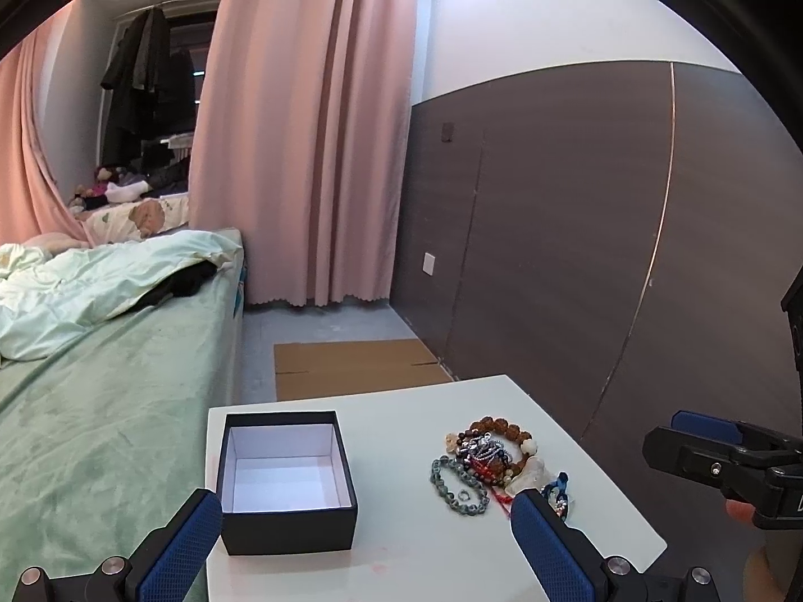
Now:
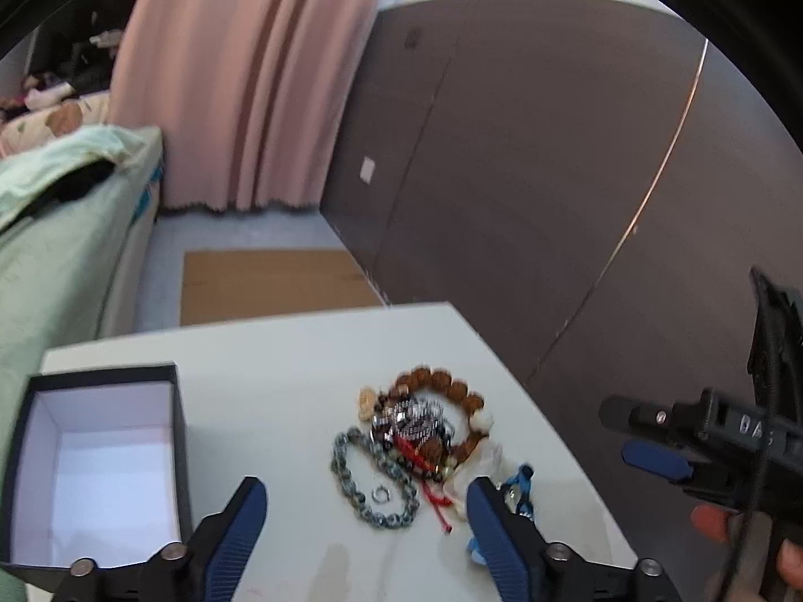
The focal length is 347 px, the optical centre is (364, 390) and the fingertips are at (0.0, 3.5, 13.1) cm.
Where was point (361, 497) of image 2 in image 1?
[451, 495]
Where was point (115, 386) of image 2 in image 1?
[289, 424]
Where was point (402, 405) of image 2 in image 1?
[475, 439]
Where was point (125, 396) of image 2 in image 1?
[297, 431]
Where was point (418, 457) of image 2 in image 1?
[487, 472]
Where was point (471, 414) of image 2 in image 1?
[521, 443]
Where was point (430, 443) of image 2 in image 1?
[494, 462]
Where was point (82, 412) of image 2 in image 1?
[259, 443]
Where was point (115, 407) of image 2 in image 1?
[288, 439]
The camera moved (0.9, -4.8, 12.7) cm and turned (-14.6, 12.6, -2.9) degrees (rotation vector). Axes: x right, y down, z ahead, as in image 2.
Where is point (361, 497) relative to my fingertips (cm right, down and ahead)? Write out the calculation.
Match in image 1: (451, 495)
Lens distortion: small
Without the rotation = (451, 495) rotated by (14.6, -12.6, 2.9) degrees = (368, 404)
Disparity in y = 404 − 497 = -93 px
Pixels from centre = 404 − 390 = 14 px
Depth = (focal length × move down − pixels from centre × move ahead) ÷ disparity = (347 × (-4.8) − 14 × 12.7) ÷ (-93) = (-1665.6 − 177.8) ÷ (-93) = -1843.4 ÷ (-93) = 19.8 cm
Right of the camera ≈ -0.2 cm
Down from the camera ≈ 6.4 cm
From the fingertips = (right, down, depth) − fingertips = (-0.2, 6.4, 19.8) − (0.0, 3.5, 13.1) = (-0.2, 2.9, 6.7) cm
If I closed now, would that point be between the fingertips? no
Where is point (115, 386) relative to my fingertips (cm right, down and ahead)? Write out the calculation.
Match in image 1: (289, 424)
Lens distortion: too large to triangulate
Depth ≈ 15.8 cm
Right of the camera ≈ -14.0 cm
Down from the camera ≈ -0.2 cm
From the fingertips = (right, down, depth) − fingertips = (-14.0, -0.2, 15.8) − (0.0, 3.5, 13.1) = (-14.0, -3.7, 2.7) cm
If I closed now, would that point be between the fingertips? no
